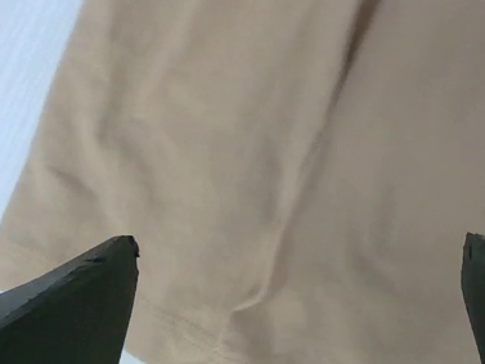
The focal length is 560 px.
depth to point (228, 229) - 9 in
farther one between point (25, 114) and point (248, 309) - point (25, 114)
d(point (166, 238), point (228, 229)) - 1 in
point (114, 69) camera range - 10 in
